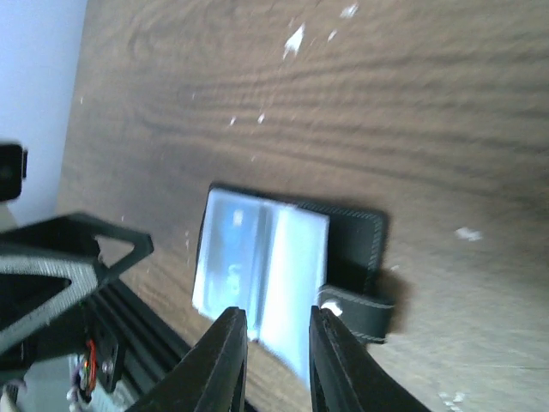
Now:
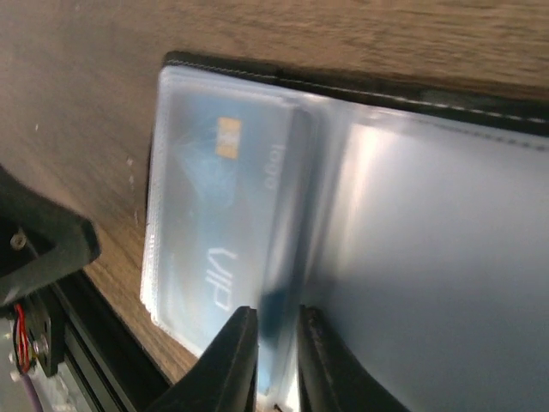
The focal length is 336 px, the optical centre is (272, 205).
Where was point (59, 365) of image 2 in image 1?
[117, 382]
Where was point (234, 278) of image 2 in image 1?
[239, 278]
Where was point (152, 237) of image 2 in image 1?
[201, 267]
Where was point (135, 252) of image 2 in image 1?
[185, 284]
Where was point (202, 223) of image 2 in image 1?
[226, 255]
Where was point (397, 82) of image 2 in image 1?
[295, 198]
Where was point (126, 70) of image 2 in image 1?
[188, 188]
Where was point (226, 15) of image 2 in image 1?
[237, 170]
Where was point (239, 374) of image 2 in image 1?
on the gripper
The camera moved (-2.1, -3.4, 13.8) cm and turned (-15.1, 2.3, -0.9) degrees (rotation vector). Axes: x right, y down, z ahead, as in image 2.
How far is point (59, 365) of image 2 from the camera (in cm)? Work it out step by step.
In image 1: (117, 382)
Lens distortion: small
Without the rotation = (117, 382) rotated by (15.1, -2.3, 0.9) degrees = (114, 280)
Shift in y = 280 - 365 = -85 px
Pixels from centre = 280 - 205 = 75 px
Depth = (focal length · move down - pixels from centre · move ahead) / shift = (336 · (-3.4) - 75 · 13.8) / (-85) = (-1142.4 - 1035) / (-85) = -2177.4 / (-85) = 25.6 cm
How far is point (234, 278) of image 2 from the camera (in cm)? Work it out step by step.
In image 1: (239, 278)
Lens distortion: small
Without the rotation = (239, 278) rotated by (15.1, -2.3, 0.9) degrees = (226, 188)
Shift in y = 188 - 278 = -90 px
Pixels from centre = 188 - 205 = -17 px
Depth = (focal length · move down - pixels from centre · move ahead) / shift = (336 · (-3.4) - (-17) · 13.8) / (-90) = (-1142.4 - (-234.6)) / (-90) = -907.8 / (-90) = 10.1 cm
